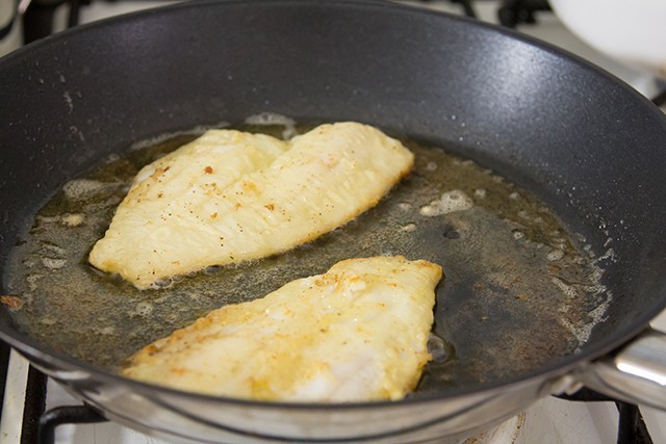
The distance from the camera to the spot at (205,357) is 17.7 inches.
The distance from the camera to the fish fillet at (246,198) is 20.9 inches.
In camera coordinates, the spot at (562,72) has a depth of 22.4 inches.
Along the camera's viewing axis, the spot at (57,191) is 21.4 inches out.
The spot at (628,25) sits 23.5 inches from the camera.
